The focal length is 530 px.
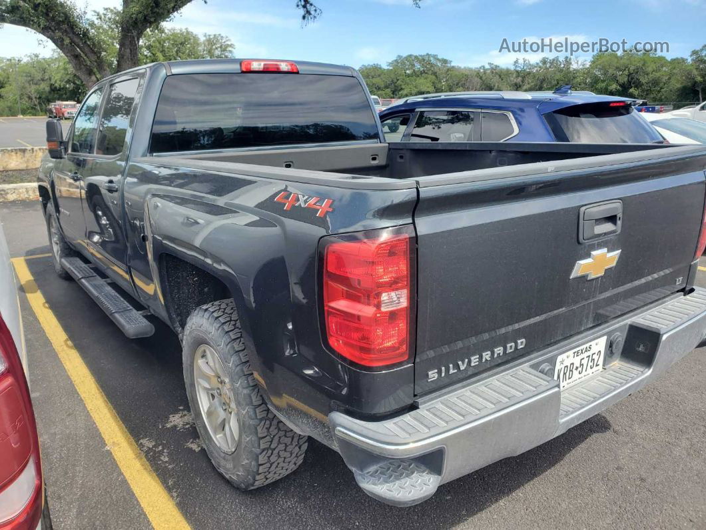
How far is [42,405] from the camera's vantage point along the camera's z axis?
332cm

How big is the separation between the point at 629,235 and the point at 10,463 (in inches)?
92.1

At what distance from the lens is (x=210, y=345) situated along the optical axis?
7.98 feet

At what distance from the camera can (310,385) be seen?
1.90 metres

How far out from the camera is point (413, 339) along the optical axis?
1.76 metres

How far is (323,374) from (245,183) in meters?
0.90

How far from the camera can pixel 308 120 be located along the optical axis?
3822 mm

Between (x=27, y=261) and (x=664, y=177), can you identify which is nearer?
(x=664, y=177)

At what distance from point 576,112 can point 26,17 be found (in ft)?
37.2

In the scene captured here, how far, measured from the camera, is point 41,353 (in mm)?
4086

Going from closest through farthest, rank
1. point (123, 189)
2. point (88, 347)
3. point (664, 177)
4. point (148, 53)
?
point (664, 177) → point (123, 189) → point (88, 347) → point (148, 53)

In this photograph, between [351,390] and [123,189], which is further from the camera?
[123,189]

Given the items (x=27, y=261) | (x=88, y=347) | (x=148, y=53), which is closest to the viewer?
(x=88, y=347)

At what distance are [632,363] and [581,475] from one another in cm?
61

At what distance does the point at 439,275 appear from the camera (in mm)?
1745

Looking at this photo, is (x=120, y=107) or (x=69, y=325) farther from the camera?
(x=69, y=325)

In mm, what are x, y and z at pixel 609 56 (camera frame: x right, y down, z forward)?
(27053, -22018, 55781)

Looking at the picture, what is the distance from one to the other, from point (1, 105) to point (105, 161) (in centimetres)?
7936

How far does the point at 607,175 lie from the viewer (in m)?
2.10

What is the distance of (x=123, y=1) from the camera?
38.8ft

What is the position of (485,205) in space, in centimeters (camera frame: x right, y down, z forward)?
(46, -21, 182)

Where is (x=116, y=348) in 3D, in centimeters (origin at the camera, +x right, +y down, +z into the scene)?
(-184, 65, 412)

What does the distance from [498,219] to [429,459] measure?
84cm
